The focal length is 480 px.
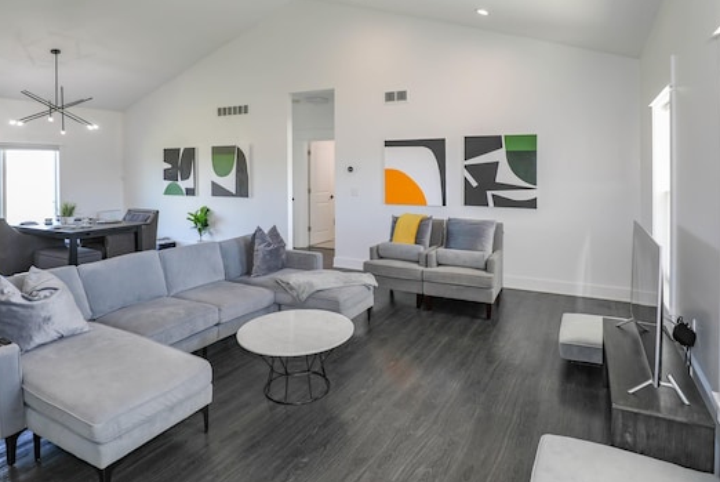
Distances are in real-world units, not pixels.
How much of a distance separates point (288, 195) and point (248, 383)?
492cm

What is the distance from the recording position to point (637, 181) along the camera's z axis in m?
5.35

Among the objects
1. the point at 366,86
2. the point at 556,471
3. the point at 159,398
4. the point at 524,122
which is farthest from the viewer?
the point at 366,86

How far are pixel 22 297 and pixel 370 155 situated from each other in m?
5.02

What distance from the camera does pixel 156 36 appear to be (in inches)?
286

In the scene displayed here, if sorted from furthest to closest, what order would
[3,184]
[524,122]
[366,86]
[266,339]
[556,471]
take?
[3,184], [366,86], [524,122], [266,339], [556,471]

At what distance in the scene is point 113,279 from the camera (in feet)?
11.8

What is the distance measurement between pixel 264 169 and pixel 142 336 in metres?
5.29

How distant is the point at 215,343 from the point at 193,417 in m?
1.28

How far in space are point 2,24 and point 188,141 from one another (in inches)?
134

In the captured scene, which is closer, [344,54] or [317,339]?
[317,339]

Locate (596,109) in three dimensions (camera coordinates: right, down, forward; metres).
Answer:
(2.77, -1.54, 5.49)

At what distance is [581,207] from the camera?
569 centimetres

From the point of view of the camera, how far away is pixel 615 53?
17.3ft

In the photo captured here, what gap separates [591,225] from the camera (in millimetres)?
5665

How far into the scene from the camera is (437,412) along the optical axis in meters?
3.02

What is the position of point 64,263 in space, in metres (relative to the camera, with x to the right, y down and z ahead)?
(-3.67, 0.27, 5.92)

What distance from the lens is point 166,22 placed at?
6955mm

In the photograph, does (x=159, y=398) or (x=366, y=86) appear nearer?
(x=159, y=398)

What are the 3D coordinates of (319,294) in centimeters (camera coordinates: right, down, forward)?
(-36, 47, 424)

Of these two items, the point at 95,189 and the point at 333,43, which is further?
the point at 95,189

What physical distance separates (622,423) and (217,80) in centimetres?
819

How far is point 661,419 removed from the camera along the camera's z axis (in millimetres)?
2086
